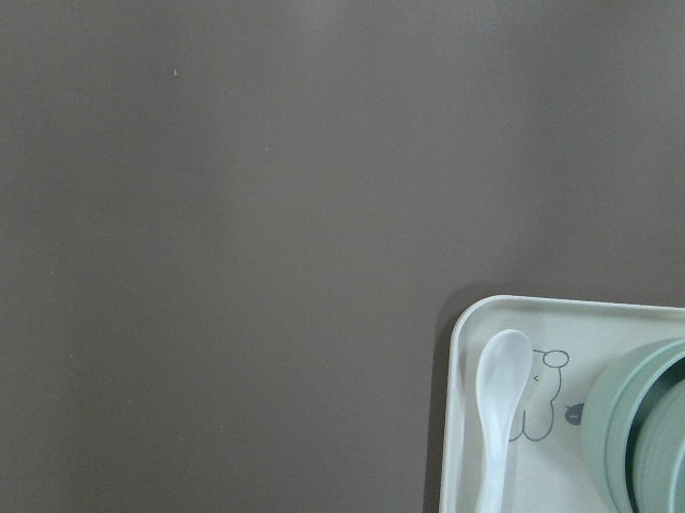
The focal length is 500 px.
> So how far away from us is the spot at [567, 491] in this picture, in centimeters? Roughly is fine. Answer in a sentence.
The z-distance from the camera to the spot at [567, 491] is 34 cm.
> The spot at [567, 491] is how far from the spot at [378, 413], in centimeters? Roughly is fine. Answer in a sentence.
The actual distance between the spot at [378, 413] and the spot at [567, 491] is close to 14 cm.
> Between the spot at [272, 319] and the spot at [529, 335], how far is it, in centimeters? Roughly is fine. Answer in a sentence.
As the crow flies, the spot at [529, 335] to the spot at [272, 319] is 17 cm.
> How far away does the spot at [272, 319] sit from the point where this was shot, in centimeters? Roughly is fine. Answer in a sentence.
The z-distance from the camera to the spot at [272, 319] is 31 cm.
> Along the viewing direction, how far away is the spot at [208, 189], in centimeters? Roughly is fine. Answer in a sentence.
Looking through the camera, the spot at [208, 189] is about 31 cm away.
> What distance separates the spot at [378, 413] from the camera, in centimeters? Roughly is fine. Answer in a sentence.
The distance between the lens and the spot at [378, 413] is 32 cm.
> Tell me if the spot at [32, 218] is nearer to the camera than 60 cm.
yep
